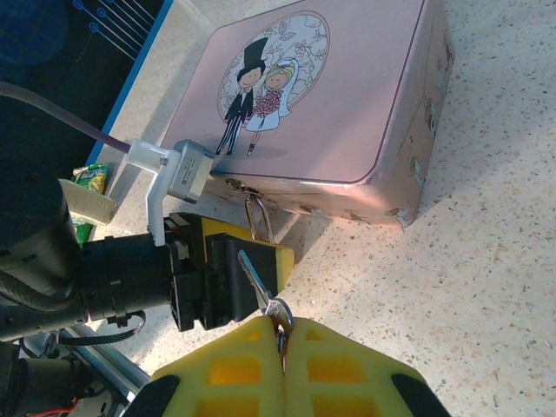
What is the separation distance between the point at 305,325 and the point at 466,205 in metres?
0.207

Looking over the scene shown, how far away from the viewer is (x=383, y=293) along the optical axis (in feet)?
0.835

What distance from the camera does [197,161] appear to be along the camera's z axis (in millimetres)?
247

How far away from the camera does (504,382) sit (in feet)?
0.644

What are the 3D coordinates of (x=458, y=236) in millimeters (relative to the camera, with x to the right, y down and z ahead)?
(127, 18, 240)

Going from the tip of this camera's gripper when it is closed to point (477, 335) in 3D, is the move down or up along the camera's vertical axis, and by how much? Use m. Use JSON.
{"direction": "down", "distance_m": 0.043}

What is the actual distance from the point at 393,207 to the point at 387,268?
0.176ft

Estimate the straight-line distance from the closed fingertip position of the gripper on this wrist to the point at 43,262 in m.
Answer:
0.144

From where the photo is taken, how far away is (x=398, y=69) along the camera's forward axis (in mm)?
215

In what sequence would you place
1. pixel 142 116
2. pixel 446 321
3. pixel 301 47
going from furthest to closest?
1. pixel 142 116
2. pixel 301 47
3. pixel 446 321

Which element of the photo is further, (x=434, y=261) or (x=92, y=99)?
(x=92, y=99)

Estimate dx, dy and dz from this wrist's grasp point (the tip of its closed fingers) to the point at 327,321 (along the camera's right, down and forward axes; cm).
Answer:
(3.7, 5.2, 17.8)

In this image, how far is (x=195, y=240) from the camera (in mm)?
253

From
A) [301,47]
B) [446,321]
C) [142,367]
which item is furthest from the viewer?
[142,367]

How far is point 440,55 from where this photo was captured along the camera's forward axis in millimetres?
254

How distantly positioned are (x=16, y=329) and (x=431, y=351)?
0.860 ft

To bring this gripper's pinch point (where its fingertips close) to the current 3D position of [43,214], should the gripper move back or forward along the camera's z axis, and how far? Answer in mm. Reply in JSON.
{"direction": "forward", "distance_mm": 72}

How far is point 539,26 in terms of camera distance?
0.262 metres

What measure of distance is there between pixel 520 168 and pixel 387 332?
14.7cm

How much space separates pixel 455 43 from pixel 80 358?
0.541 m

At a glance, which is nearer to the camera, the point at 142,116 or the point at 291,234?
the point at 291,234

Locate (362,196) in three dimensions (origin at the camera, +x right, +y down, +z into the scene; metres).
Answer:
(0.052, -0.009, 0.212)

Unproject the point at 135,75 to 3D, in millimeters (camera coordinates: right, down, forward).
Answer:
(-313, -298, 734)

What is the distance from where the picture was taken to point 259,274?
9.34 inches

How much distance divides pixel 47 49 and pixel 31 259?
65.8 cm

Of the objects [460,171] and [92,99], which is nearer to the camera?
[460,171]

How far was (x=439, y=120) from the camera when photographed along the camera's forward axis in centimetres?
27.9
